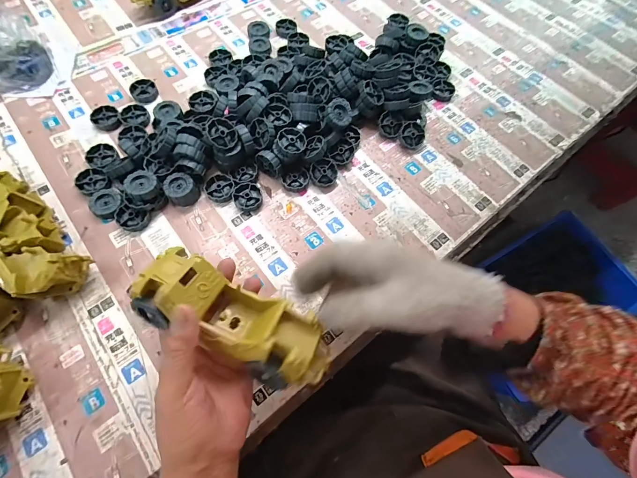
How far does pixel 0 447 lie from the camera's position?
0.956 feet

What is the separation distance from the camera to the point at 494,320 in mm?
239

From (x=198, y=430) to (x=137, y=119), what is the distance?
42.7 centimetres

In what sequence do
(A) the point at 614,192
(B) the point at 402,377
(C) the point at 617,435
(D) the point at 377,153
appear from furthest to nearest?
(A) the point at 614,192 > (D) the point at 377,153 > (B) the point at 402,377 > (C) the point at 617,435

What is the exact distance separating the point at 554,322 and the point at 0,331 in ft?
1.807

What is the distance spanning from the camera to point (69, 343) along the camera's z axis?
0.327 metres

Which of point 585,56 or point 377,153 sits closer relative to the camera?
point 377,153

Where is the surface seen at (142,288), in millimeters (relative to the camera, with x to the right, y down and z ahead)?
(-140, 40, 232)

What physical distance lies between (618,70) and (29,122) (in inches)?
38.04

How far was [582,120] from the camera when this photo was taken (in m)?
0.474

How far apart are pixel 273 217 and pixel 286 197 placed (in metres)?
0.036

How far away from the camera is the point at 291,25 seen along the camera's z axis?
0.533 metres

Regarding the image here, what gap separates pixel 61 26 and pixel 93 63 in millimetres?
111

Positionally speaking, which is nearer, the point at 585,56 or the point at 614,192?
the point at 585,56

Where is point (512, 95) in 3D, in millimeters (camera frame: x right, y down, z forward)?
(335, -248, 505)

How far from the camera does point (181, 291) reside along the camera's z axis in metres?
0.234

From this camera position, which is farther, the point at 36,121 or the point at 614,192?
the point at 614,192

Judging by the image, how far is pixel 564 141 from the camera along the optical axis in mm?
461

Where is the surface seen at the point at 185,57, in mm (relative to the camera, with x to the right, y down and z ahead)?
(-228, -311, 503)

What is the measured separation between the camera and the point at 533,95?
0.503 m

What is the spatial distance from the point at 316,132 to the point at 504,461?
48.2 centimetres

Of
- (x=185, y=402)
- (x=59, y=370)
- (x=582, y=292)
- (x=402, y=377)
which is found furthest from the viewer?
(x=582, y=292)

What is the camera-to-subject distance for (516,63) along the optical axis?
52.7 centimetres
